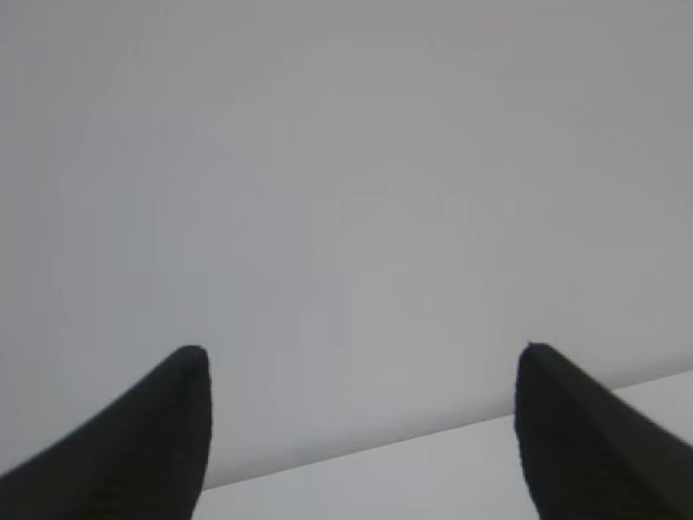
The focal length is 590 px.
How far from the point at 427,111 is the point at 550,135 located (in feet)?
0.331

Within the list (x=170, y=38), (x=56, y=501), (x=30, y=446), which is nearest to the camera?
(x=56, y=501)

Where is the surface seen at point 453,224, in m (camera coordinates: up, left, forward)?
(0.029, -0.086, 0.468)

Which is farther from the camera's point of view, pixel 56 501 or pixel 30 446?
pixel 30 446

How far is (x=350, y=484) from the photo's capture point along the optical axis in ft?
1.723

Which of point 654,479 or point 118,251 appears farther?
point 118,251

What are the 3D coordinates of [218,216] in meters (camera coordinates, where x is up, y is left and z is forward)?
(0.032, 0.095, 0.432)

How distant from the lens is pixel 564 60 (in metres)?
0.417

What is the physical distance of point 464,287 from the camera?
0.501 meters

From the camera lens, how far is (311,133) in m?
0.413

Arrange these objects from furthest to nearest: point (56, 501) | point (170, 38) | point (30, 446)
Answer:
point (30, 446), point (170, 38), point (56, 501)

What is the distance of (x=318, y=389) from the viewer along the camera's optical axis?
531 millimetres

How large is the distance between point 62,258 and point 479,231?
31.7 centimetres

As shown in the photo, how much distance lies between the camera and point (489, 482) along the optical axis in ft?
1.666

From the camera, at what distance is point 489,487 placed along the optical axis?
50.4 cm

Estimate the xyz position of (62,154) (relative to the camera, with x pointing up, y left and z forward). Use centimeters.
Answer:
(7.0, 18.9, 39.3)

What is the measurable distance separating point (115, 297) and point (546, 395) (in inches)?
16.05

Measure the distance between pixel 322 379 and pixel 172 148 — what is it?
241 millimetres

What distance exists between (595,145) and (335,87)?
0.691 ft

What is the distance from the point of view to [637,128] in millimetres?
454

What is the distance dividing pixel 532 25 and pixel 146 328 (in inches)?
14.36

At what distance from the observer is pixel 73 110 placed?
0.381 m

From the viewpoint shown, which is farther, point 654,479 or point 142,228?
point 142,228
